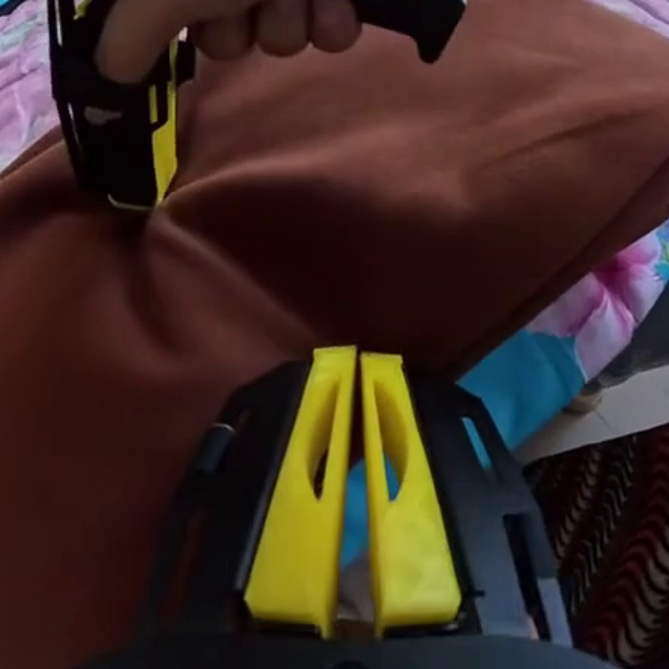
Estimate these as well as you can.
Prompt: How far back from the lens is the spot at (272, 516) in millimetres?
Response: about 73 millimeters

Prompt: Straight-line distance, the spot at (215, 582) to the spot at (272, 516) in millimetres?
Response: about 16 millimeters

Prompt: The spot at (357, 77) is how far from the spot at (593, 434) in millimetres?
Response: about 657 millimeters

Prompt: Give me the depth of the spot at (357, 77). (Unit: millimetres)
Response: about 200 millimeters

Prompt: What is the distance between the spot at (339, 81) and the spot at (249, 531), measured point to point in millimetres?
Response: about 213 millimeters

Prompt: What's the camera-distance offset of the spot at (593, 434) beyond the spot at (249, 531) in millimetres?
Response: about 536 millimeters

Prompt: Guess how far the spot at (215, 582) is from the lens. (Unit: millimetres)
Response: about 62 millimeters

